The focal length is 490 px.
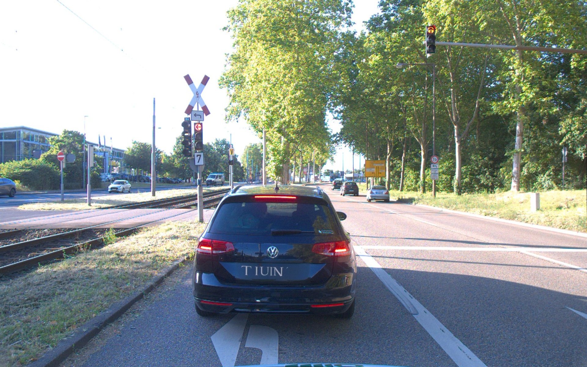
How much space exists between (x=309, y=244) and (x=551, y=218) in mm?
16752

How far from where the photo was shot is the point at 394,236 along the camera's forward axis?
45.7ft

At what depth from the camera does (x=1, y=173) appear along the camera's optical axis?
52042mm

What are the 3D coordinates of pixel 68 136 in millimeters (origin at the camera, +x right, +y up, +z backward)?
(-33287, 6002, -71318)

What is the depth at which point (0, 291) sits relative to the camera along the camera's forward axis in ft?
21.1

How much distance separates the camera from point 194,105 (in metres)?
15.3

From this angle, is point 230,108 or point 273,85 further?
point 230,108

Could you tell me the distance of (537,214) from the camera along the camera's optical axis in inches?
794

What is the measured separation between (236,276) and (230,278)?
61 mm

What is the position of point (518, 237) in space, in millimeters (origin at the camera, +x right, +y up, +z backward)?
(6397, -1570, -14316)

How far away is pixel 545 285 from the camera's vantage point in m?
7.65

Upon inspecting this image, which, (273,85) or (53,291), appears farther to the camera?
(273,85)

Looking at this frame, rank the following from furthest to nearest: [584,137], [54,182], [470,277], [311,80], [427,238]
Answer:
[54,182], [311,80], [584,137], [427,238], [470,277]

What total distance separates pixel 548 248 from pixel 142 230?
36.0 ft

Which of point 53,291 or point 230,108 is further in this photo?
point 230,108

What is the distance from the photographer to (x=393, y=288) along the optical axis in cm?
724

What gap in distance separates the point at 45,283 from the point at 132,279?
1.15 meters

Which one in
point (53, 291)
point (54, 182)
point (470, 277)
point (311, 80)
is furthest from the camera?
point (54, 182)

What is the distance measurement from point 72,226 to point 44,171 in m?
52.5

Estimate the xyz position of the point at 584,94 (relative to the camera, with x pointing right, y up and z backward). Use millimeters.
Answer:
(17081, 4876, -29473)

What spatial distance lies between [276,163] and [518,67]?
19311 mm

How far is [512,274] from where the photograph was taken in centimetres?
846

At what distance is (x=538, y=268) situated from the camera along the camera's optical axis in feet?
29.8
